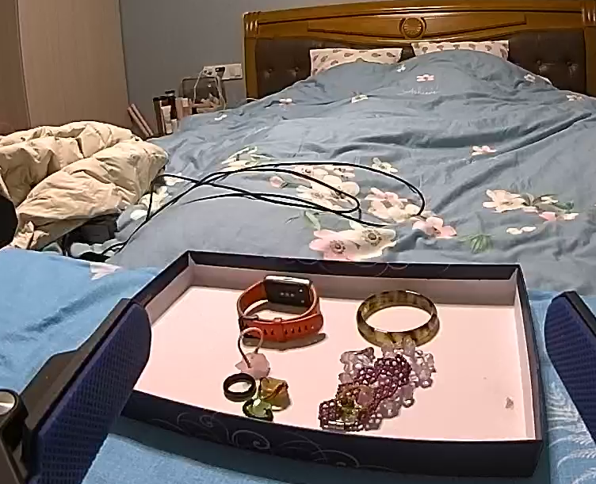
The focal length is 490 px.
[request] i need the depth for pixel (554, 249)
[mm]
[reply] It's about 667 millimeters away.
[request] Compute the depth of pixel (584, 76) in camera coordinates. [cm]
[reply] Pixel (584, 76) sits about 187.3 centimeters away.
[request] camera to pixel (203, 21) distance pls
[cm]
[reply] It's about 258.8 centimeters away.
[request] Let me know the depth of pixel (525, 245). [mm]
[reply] About 696 millimeters from the camera.
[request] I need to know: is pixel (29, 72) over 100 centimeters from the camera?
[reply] yes
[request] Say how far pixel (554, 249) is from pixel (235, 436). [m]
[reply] roughly 0.589 meters
